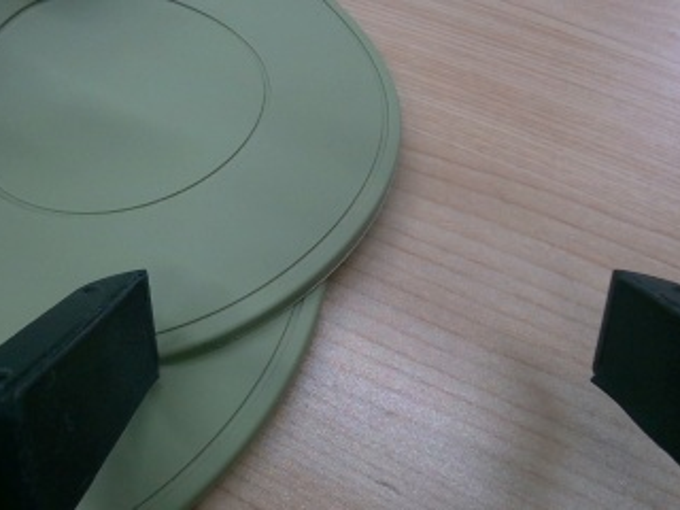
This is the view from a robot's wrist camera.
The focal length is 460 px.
Which is farther out, pixel (385, 171) or pixel (608, 103)?

Pixel (608, 103)

Between pixel (49, 128) and pixel (489, 194), how much farther out is the latter (mm)? A rough figure will do.

25 mm

Which one is closer up, pixel (179, 338) or pixel (438, 341)?

Pixel (179, 338)

How far away does pixel (375, 141) sit from the point where this was shot (mm)? A rough figure will do.

115 mm

How long would a straight line from pixel (438, 341) to pixel (489, 194) be (mm)? A rough figure will do.

49 mm

Using depth, how far is pixel (49, 128) from pixel (385, 171) (mm)? A rough figure will do.

83 mm

